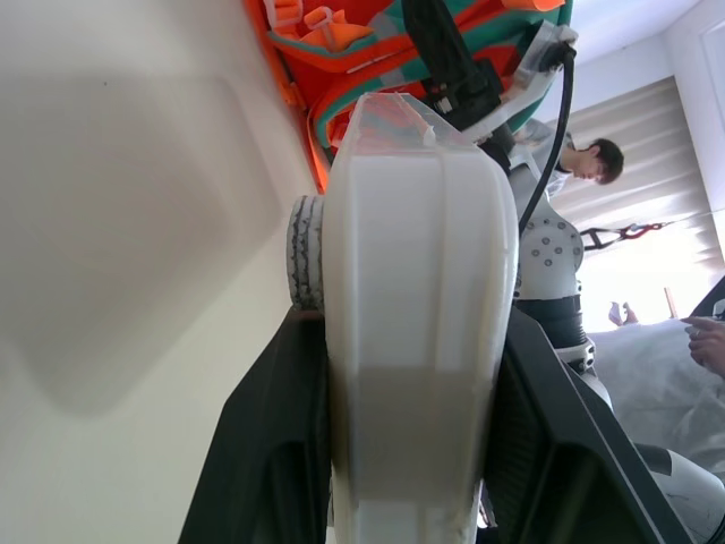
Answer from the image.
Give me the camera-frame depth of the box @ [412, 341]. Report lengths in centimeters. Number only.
5.9
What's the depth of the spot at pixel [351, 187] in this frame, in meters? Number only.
0.058
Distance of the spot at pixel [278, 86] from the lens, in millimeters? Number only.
357
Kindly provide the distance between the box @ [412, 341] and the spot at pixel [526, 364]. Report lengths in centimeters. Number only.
1.7
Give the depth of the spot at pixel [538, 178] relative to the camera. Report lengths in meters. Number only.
0.302
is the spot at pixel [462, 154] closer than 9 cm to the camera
Yes
